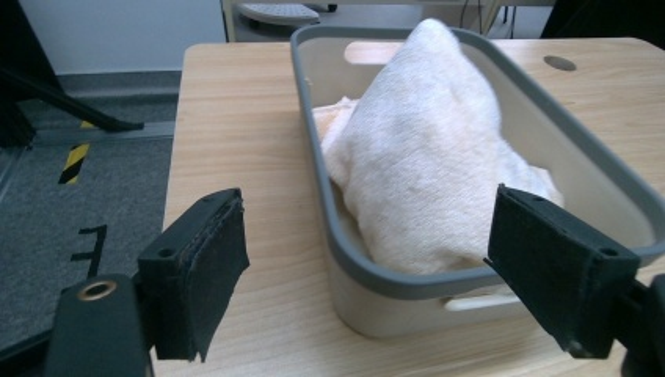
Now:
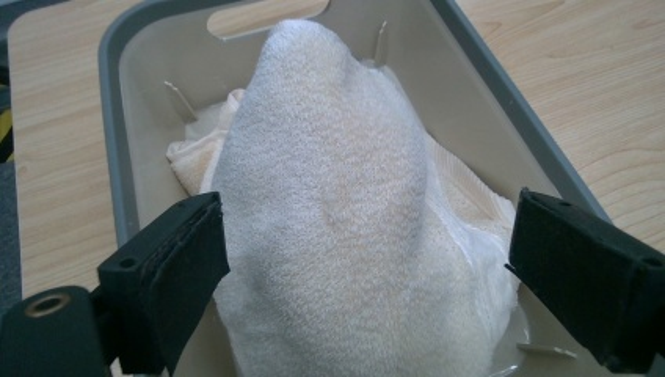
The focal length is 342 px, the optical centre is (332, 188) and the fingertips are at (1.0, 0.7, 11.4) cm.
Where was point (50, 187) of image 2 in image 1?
[199, 132]
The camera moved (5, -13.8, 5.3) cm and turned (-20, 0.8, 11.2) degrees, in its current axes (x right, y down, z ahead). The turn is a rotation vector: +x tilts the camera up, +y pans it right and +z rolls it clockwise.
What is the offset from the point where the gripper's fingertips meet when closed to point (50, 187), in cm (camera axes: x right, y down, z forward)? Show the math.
Same point in image 1: (199, 132)
Lens distortion: small
With the camera's turn undone = (199, 132) rotated by (20, -0.8, -11.2) degrees = (156, 29)
Parallax in y = 29 - 187 = -158 px
Pixels from centre = 29 - 188 = -159 px
Depth = (focal length * move down - pixels from centre * move ahead) / parallax = (342 * (-13.8) - (-159) * 5.3) / (-158) = (-4719.6 - (-842.7)) / (-158) = -3876.9 / (-158) = 24.5 cm
Right of the camera ~ -20.4 cm
Down from the camera ~ -0.1 cm
From the fingertips = (right, down, depth) - fingertips = (-20.4, -0.1, 24.5) - (1.0, 0.7, 11.4) = (-21.4, -0.8, 13.1) cm
Between the fingers? no
